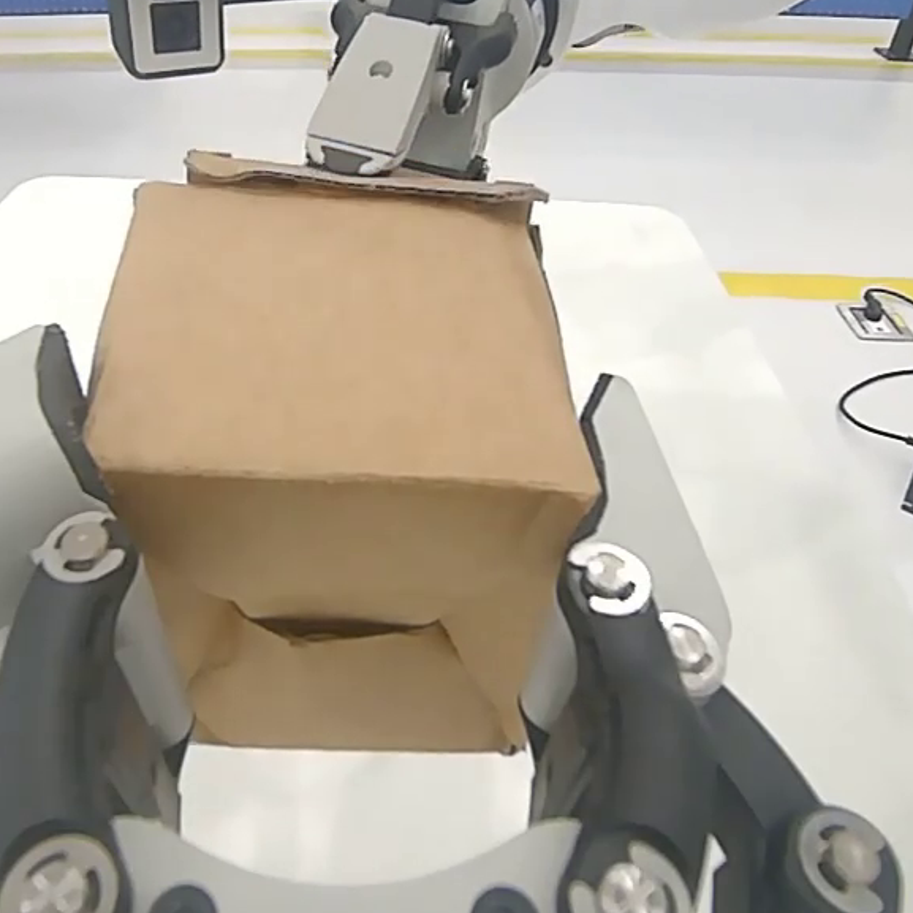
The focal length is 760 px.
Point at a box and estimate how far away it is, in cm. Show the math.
Pixel: (339, 445)
Opposite edges: (85, 435), (596, 488)
Size in pixels = sqrt((596 - 85)**2 + (488 - 435)**2) = 514 px
Real size ~ 6.5 cm
Distance from the camera = focal length * real size / size in pixels = 760 * 6.5 / 514 = 9.6 cm
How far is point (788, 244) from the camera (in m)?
1.807
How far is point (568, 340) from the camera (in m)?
0.511
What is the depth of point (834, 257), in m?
1.755
